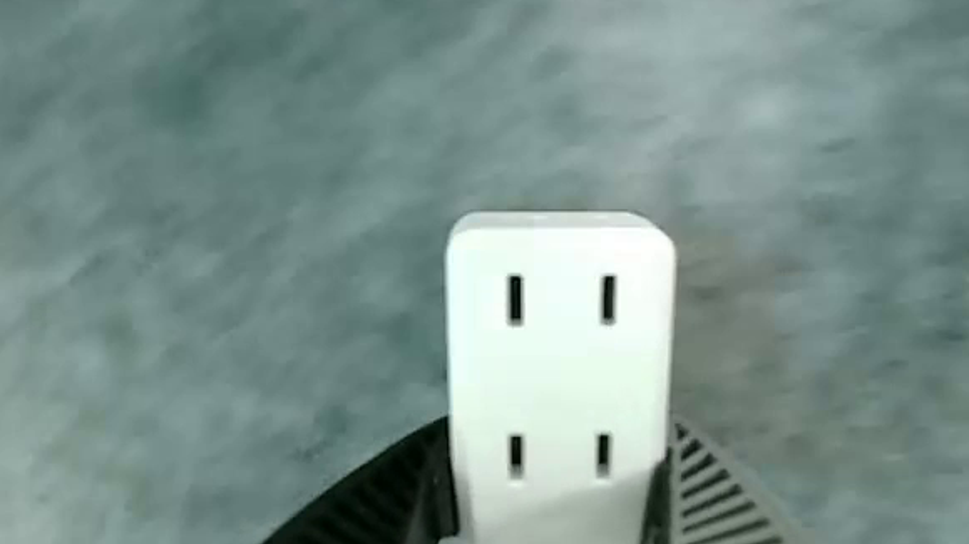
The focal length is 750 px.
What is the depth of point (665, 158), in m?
0.107
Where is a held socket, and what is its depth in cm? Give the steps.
Location: (558, 347)
Edges: (449, 400), (668, 400)
Span in the image = 668 - 449 = 219 px
Actual span: about 3.1 cm
Distance = focal length * actual span / span in the image = 750 * 3.1 / 219 = 10.6 cm
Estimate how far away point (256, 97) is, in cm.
10.9
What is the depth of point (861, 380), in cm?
11.7
